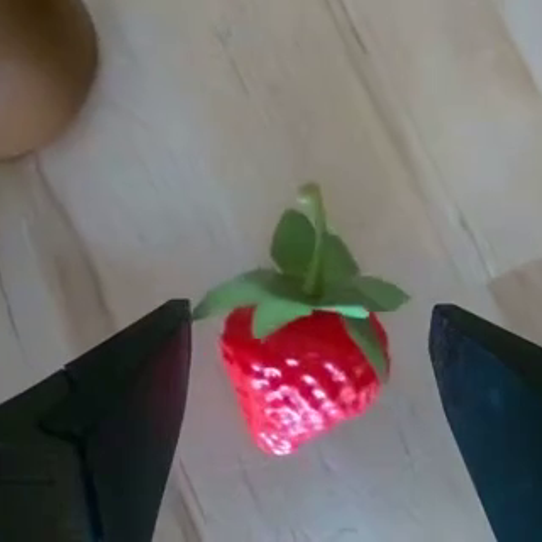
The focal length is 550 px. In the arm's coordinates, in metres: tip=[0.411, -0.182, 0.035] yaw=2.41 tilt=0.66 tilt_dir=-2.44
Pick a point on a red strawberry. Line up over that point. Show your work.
Red strawberry: at (304, 371)
Where the gripper would land: (314, 337)
Offset right in the picture ≈ -0.004 m
Offset up in the picture ≈ -0.008 m
Picture right, in the arm's axes = (cos(yaw), sin(yaw)) = (cos(2.41), sin(2.41)) = (-0.744, 0.668)
Picture up, in the arm's axes = (-sin(yaw), cos(yaw)) = (-0.668, -0.744)
Move = offset right × picture right + offset up × picture up = -0.004 × (-0.744, 0.668) + (-0.008) × (-0.668, -0.744) = (0.008, 0.003) m
New position = tip + move = (0.411, -0.182) + (0.008, 0.003) = (0.419, -0.179) m
Distance to move = √(0.008² + 0.003²) = 0.009 m
Already lined up (within 0.02 m)? 0.009 < 0.02, so yes
